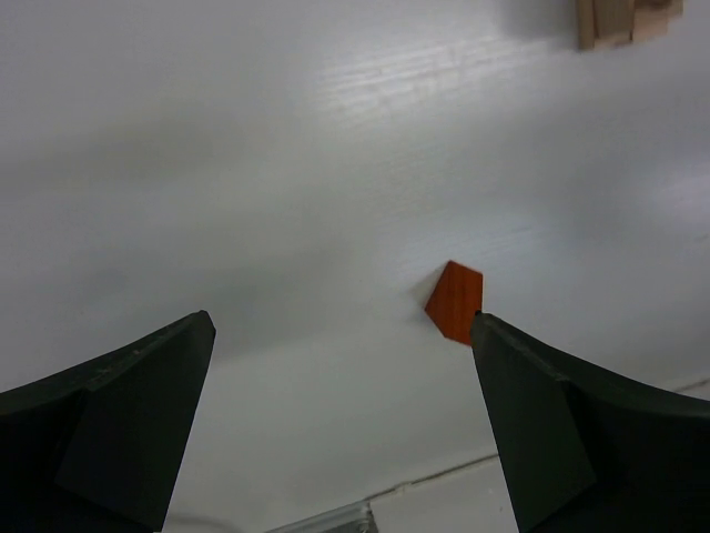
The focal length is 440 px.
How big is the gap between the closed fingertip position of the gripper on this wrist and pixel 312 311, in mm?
152

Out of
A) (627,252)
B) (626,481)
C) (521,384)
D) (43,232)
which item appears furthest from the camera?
(627,252)

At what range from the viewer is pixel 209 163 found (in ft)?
0.843

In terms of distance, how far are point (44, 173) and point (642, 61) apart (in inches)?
14.86

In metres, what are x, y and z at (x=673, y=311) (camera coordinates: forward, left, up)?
(0.358, -0.262, -0.037)

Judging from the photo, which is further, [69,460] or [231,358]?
[231,358]

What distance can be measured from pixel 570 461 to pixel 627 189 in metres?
0.296

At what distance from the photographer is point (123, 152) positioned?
9.71 inches

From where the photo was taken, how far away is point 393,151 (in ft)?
0.900

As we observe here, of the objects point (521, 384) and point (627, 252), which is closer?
point (521, 384)

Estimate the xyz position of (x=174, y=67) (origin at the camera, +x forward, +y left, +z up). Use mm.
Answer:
(238, 102, 110)

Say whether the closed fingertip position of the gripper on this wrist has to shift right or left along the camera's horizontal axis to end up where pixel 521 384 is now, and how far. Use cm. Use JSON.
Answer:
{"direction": "right", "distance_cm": 4.5}

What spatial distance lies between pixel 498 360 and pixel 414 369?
216 mm

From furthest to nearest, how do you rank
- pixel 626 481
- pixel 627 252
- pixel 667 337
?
pixel 667 337
pixel 627 252
pixel 626 481

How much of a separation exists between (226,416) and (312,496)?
10.4cm

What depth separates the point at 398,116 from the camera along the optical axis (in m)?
0.268

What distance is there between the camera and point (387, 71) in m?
0.259

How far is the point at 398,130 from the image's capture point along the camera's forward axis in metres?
0.271

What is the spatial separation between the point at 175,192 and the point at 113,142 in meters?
0.042

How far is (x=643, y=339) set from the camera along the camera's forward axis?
1.185 ft

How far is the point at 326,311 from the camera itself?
301mm

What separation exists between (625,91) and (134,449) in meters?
0.340

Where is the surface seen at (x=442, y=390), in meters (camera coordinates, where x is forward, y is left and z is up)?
(0.340, -0.065, -0.096)

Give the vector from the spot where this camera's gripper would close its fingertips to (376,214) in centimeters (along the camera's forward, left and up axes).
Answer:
(13.6, -1.8, 5.3)

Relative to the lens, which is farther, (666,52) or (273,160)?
(666,52)

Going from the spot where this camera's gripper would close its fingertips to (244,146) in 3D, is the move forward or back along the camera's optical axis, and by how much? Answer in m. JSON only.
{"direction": "forward", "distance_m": 0.108}

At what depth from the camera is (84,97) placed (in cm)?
23.5
